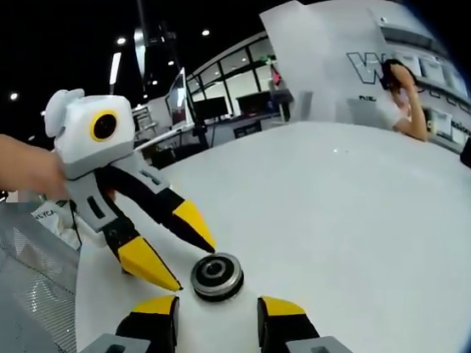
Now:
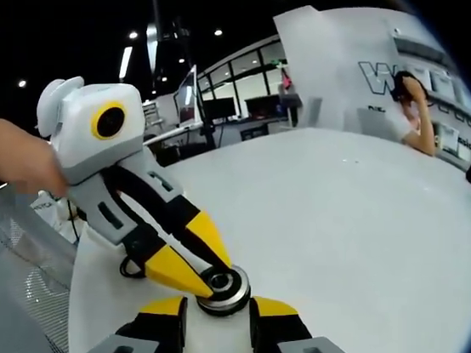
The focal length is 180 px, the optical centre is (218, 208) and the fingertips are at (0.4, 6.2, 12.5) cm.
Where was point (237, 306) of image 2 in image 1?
[231, 290]
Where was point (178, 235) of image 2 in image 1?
[167, 223]
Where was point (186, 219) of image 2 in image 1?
[173, 206]
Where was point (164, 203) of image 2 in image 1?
[153, 195]
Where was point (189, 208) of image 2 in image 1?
[174, 198]
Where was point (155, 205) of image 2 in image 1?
[145, 199]
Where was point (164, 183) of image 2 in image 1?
[153, 179]
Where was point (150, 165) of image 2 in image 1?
[141, 164]
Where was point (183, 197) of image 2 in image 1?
[170, 190]
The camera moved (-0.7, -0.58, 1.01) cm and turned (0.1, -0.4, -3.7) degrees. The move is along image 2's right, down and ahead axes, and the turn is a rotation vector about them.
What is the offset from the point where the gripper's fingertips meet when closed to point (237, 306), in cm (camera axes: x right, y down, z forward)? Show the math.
Match in image 1: (231, 290)
Lens distortion: too large to triangulate
Estimated depth: about 11.1 cm
Right of the camera: about 1.4 cm
Down from the camera: about 6.7 cm
Offset = (right, down, depth) - fingertips = (1.4, 6.7, 11.1) - (0.4, 6.2, 12.5) = (1.0, 0.5, -1.4) cm
Between the fingers? yes
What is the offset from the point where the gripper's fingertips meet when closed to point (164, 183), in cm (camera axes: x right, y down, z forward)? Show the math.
Match in image 1: (153, 179)
Lens distortion: small
Without the rotation = (153, 179) rotated by (-0.1, 0.4, 3.7) degrees = (156, 175)
Disparity in x = 156 - 164 = -8 px, too small to triangulate
Estimated depth: about 14.3 cm
Right of the camera: about -4.4 cm
Down from the camera: about -2.1 cm
Offset = (right, down, depth) - fingertips = (-4.4, -2.1, 14.3) - (0.4, 6.2, 12.5) = (-4.8, -8.3, 1.8) cm
Between the fingers? no
